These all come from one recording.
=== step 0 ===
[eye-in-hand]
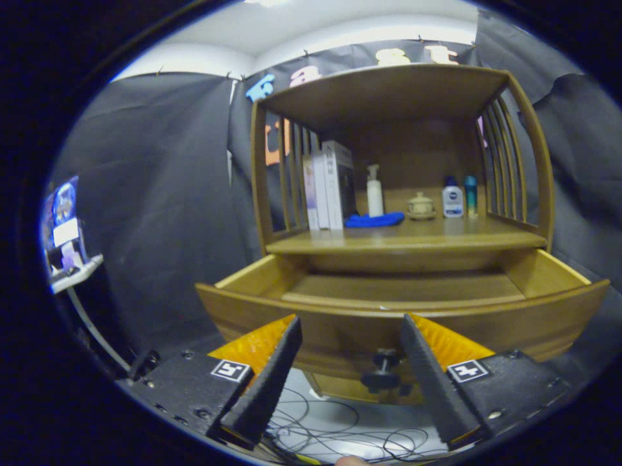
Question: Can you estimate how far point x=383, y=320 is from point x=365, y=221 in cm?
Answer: 39.2

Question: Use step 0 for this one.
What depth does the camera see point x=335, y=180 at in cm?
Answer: 49.8

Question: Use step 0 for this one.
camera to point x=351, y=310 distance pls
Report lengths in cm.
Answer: 16.3

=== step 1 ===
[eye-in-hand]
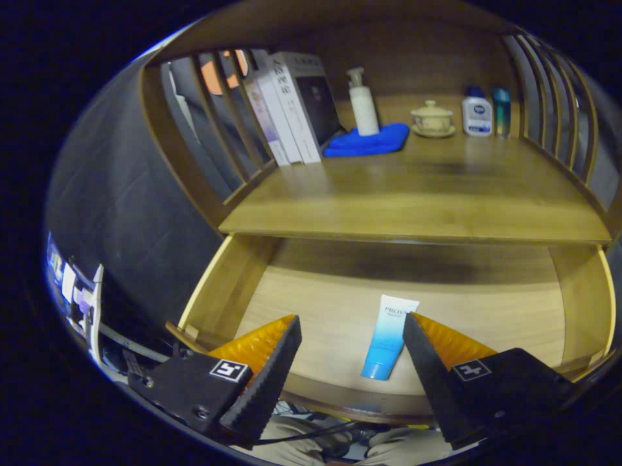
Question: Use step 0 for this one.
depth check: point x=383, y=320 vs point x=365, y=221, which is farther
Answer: point x=365, y=221

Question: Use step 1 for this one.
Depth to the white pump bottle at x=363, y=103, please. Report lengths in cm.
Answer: 32.0

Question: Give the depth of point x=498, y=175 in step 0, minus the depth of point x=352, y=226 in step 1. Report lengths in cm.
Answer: 15.7

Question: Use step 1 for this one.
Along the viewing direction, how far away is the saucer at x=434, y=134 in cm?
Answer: 30.0

